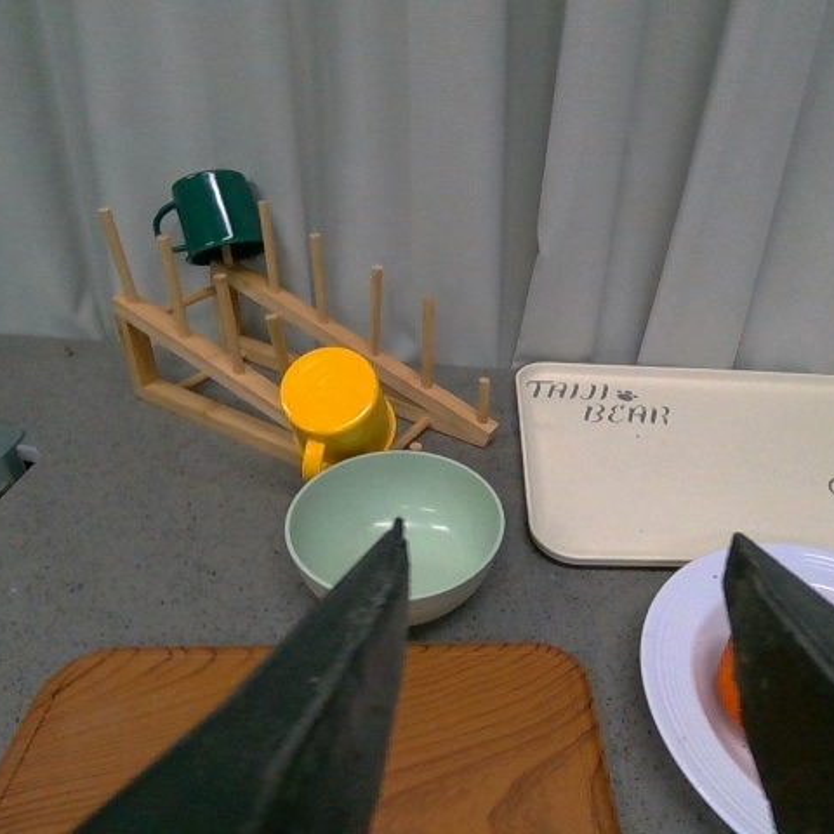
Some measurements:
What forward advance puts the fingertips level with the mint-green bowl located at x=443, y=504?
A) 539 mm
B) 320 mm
B
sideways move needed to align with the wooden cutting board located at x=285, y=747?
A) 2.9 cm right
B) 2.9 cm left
B
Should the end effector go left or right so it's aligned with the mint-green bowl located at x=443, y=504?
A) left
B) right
A
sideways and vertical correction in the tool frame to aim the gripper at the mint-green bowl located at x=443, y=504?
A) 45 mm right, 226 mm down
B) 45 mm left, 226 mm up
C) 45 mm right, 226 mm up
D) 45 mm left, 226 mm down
D
